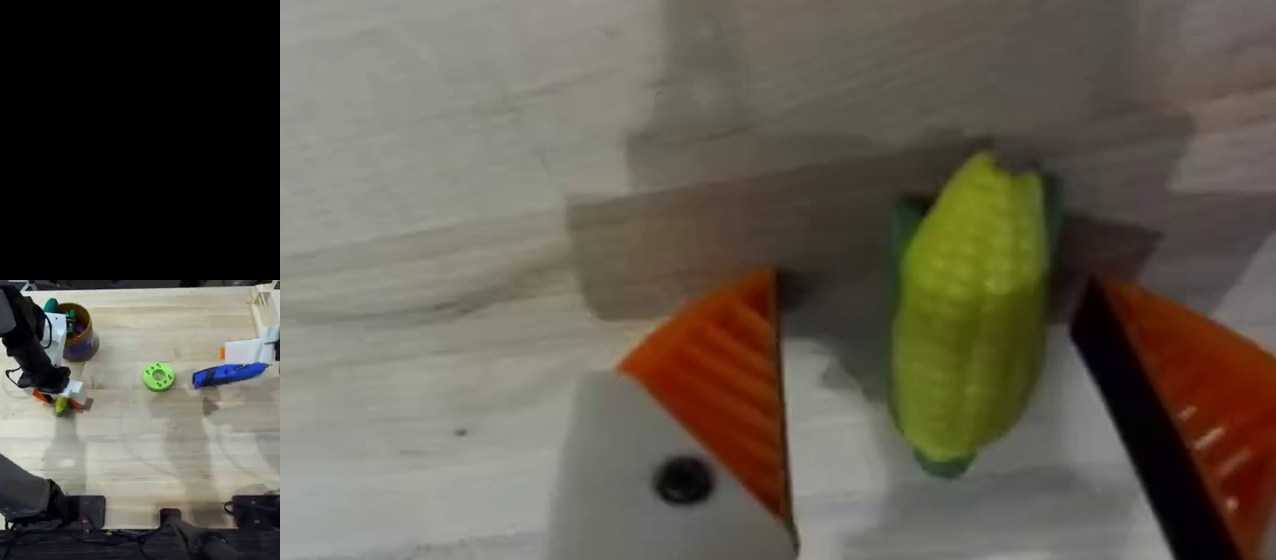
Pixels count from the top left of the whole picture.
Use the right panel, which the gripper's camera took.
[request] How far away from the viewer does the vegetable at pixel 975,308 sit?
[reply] The camera sees the vegetable at pixel 975,308 at a depth of 17.8 centimeters.
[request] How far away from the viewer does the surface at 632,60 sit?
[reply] The camera sees the surface at 632,60 at a depth of 14.8 centimeters.
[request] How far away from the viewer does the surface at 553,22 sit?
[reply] The camera sees the surface at 553,22 at a depth of 14.3 centimeters.
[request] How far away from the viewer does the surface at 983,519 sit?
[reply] The camera sees the surface at 983,519 at a depth of 23.6 centimeters.
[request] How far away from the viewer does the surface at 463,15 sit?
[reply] The camera sees the surface at 463,15 at a depth of 14.1 centimeters.
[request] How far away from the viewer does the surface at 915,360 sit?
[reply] The camera sees the surface at 915,360 at a depth of 18.2 centimeters.
